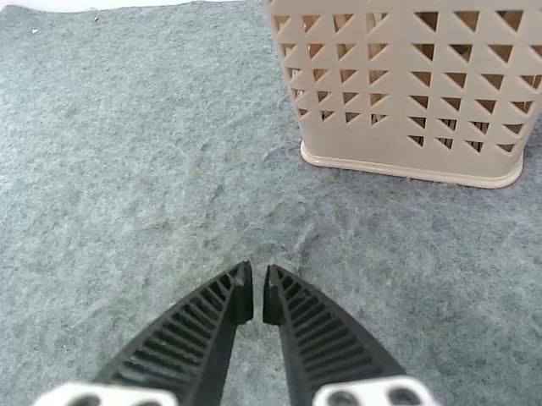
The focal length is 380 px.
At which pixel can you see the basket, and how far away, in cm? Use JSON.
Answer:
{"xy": [398, 85], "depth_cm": 20.1}

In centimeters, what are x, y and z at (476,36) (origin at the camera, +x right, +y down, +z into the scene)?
(8.4, -7.2, 16.5)

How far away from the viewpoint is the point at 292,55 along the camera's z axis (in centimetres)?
21.0

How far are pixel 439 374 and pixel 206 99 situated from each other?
0.952 ft

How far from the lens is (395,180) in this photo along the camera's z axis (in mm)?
259

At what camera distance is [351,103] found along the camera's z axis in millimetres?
225

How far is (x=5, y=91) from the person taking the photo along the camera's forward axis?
46.7cm

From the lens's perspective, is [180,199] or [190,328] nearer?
[190,328]

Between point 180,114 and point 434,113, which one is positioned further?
point 180,114

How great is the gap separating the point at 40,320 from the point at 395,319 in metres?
0.234

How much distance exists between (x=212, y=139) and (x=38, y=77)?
0.964 ft

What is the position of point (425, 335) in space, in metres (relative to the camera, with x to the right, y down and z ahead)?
(0.077, 0.069, 0.202)

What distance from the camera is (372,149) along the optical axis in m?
0.253

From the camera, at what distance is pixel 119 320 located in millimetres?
248

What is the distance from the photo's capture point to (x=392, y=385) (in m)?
0.076

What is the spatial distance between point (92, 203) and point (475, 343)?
289 mm

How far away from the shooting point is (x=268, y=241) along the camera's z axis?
0.837ft

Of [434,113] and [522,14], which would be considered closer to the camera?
[522,14]
